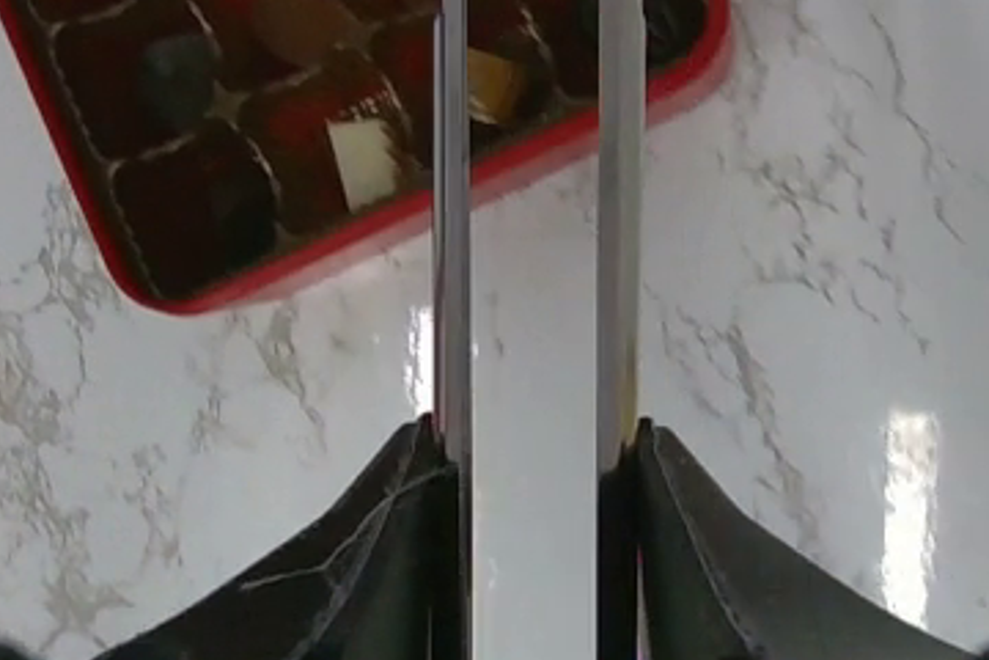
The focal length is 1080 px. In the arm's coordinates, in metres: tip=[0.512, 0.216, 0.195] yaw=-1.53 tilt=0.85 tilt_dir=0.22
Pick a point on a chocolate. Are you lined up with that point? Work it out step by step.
Chocolate: pixel (366, 158)
Going straight down, the gripper lands at: (659, 350)
Offset right in the picture: about -0.082 m
Offset up in the picture: about 0.057 m
Picture right, in the arm's axes = (cos(yaw), sin(yaw)) = (cos(-1.53), sin(-1.53)) = (0.041, -0.999)
Picture up, in the arm's axes = (-sin(yaw), cos(yaw)) = (0.999, 0.041)
Move = offset right * picture right + offset up * picture up = -0.082 * (0.041, -0.999) + 0.057 * (0.999, 0.041) = (0.054, 0.084) m
Target = tip + move = (0.512, 0.216) + (0.054, 0.084) = (0.566, 0.300) m
Distance to move = sqrt(0.054^2 + 0.084^2) = 0.100 m
Lined up (within 0.02 m)? 0.100 >= 0.02, so no
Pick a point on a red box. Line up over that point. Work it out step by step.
Red box: pixel (281, 257)
Going straight down, the gripper lands at: (659, 350)
Offset right in the picture: about -0.094 m
Offset up in the picture: about 0.029 m
Picture right, in the arm's axes = (cos(yaw), sin(yaw)) = (cos(-1.53), sin(-1.53)) = (0.041, -0.999)
Picture up, in the arm's axes = (-sin(yaw), cos(yaw)) = (0.999, 0.041)
Move = offset right * picture right + offset up * picture up = -0.094 * (0.041, -0.999) + 0.029 * (0.999, 0.041) = (0.025, 0.095) m
Target = tip + move = (0.512, 0.216) + (0.025, 0.095) = (0.537, 0.311) m
Distance to move = sqrt(0.025^2 + 0.095^2) = 0.098 m
Lined up already (within 0.02 m)? 0.098 >= 0.02, so no
